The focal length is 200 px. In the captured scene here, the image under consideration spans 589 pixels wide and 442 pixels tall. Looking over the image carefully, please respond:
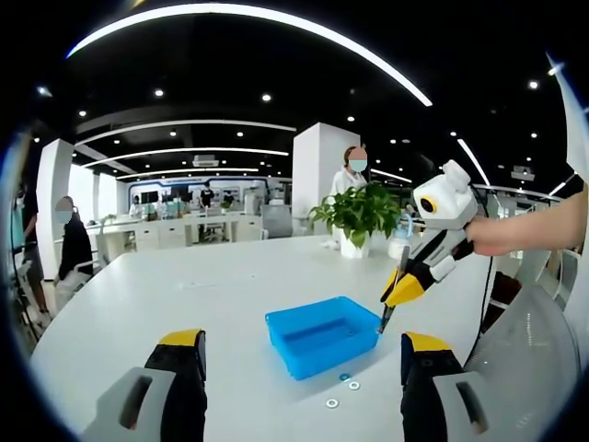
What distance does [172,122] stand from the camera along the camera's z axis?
97.58 inches

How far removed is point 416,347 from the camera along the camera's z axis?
0.077 metres

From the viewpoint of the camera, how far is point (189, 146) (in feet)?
12.448

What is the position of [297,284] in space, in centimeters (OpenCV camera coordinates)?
(-2.1, 13.1, 56.6)

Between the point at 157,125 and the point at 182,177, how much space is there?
6.849 ft

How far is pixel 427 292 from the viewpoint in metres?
0.485

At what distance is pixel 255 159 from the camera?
4.709 m

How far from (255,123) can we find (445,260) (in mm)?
3900

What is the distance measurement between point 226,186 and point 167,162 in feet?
6.637

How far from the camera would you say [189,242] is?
2.498 meters

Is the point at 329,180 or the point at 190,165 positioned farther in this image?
the point at 190,165

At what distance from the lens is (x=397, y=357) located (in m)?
0.254

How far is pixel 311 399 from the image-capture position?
19.0 cm

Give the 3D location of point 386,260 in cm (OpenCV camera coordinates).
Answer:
(36.5, 9.0, 81.8)

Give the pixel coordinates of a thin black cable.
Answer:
(482,316)

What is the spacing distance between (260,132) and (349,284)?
4.152m

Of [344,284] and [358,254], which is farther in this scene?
[358,254]

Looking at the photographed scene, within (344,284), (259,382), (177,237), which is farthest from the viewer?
(177,237)
